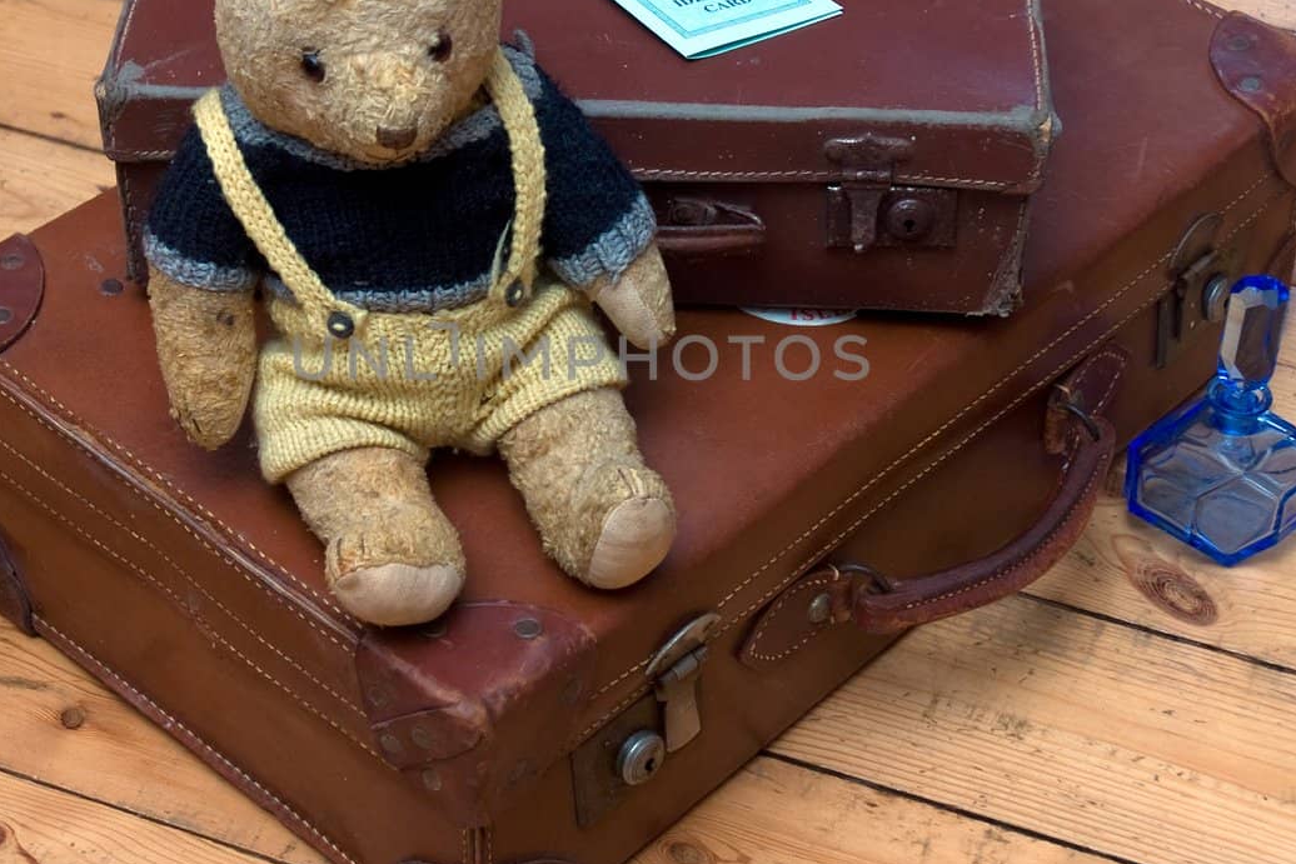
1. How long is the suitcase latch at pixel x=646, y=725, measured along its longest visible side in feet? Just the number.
0.3
